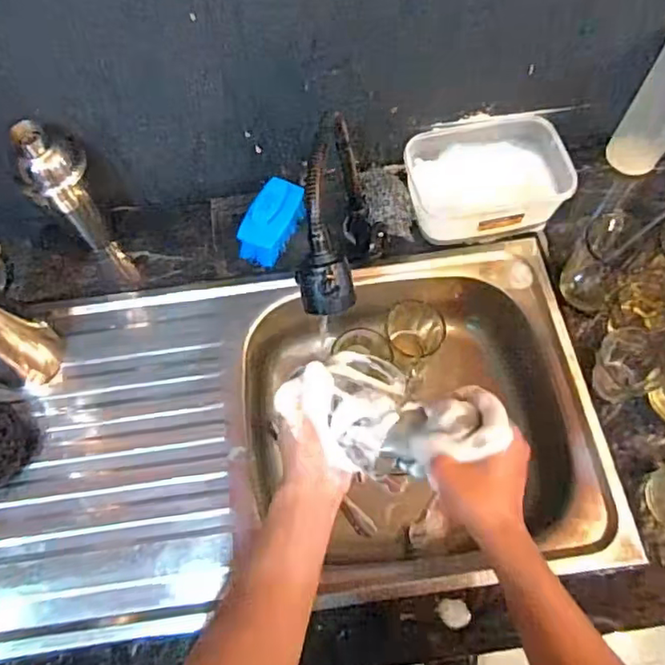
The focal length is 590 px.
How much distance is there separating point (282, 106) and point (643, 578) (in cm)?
65.1

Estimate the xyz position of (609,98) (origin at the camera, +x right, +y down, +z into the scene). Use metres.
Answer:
(0.362, -0.307, 0.764)

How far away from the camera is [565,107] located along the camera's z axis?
30.68 inches

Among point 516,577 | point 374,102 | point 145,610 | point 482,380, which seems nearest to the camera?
point 516,577

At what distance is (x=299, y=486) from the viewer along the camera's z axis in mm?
526

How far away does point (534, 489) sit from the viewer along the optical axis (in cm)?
75.3

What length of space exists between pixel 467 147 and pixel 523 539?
1.730ft

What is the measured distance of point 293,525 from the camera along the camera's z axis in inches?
20.36

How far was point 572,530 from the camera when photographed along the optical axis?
646 mm

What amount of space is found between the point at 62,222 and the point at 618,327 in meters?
0.706

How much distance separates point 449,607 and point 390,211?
0.461 meters

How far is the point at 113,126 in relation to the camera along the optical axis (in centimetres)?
72.0

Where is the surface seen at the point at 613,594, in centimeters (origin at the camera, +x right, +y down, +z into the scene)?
(28.0, 26.0, 60.7)

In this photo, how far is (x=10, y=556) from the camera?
62.0 cm

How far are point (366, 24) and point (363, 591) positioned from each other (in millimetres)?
593

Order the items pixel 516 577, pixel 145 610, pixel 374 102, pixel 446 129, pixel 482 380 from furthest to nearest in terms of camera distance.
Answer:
1. pixel 482 380
2. pixel 446 129
3. pixel 374 102
4. pixel 145 610
5. pixel 516 577

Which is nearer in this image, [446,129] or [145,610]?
[145,610]

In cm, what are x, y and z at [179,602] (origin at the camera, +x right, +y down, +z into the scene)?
(-16.1, 28.3, 63.0)

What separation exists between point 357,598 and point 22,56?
0.689 metres

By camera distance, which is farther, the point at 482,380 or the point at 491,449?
the point at 482,380

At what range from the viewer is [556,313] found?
73.9 centimetres

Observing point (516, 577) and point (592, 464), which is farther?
point (592, 464)

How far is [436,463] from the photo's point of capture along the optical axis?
1.650 feet
